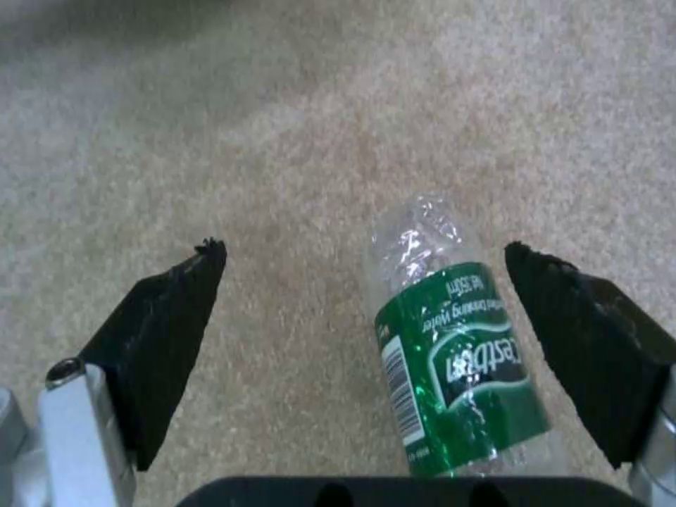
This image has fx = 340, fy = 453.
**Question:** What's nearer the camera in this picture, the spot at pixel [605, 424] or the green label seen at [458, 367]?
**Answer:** the spot at pixel [605, 424]

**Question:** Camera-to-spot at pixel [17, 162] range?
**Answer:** approx. 261 mm

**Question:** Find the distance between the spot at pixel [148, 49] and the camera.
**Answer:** approx. 307 mm

